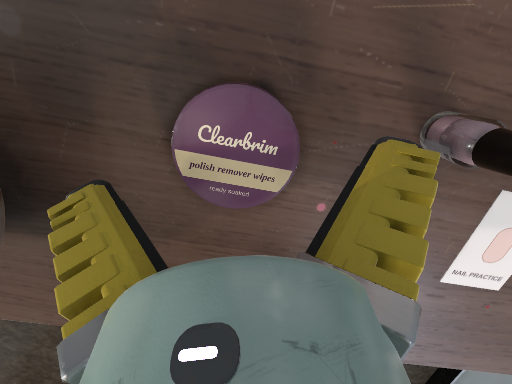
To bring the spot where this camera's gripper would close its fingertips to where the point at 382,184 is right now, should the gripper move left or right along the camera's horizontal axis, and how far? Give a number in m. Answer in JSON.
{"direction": "right", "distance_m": 0.047}

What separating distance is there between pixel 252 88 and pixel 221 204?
65 mm

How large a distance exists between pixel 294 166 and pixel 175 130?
0.212ft

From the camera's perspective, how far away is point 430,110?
148 millimetres

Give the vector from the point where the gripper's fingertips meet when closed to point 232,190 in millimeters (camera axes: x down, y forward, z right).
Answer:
(2, 22, -7)

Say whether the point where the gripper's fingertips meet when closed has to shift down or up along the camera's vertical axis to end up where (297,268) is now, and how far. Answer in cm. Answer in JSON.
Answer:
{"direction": "down", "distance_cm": 1.7}

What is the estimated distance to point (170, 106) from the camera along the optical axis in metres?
0.144

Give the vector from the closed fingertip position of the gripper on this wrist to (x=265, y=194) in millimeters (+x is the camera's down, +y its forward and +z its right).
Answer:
(5, 24, 12)

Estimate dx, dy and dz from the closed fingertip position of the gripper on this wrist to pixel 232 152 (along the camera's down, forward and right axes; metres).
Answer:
(-0.018, 0.013, -0.006)

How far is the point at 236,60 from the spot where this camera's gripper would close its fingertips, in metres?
0.070

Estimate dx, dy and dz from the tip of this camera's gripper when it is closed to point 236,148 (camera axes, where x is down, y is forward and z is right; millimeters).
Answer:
(-20, 12, -4)

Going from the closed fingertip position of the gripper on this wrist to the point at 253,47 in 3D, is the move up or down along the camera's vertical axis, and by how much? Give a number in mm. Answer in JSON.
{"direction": "up", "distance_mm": 73}

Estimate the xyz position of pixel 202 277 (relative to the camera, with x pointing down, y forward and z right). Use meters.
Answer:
(0.015, 0.043, -0.009)

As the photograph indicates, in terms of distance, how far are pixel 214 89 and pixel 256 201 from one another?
2.48 inches

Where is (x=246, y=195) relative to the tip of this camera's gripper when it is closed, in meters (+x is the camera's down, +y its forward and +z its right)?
(0.005, 0.024, 0.001)

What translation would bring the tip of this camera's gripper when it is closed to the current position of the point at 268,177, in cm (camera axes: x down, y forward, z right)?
(-0.5, 1.9, 1.3)

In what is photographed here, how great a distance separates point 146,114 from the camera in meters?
0.145

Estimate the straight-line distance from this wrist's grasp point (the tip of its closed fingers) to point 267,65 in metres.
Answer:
0.069

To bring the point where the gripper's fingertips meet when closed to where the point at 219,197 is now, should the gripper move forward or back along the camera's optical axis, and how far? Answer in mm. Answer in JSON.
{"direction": "forward", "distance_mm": 24}

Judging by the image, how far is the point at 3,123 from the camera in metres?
0.146
